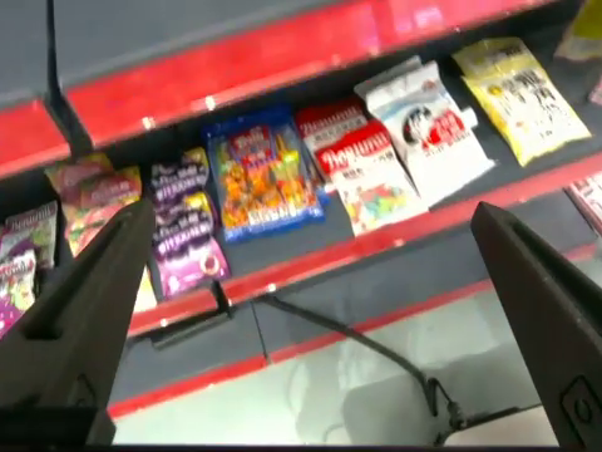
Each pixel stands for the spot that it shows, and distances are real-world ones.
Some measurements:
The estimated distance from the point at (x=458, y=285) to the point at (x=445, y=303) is 5.6 cm.
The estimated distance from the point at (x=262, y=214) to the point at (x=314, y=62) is 35.9 cm.
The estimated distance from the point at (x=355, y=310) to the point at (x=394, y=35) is 76.6 cm.
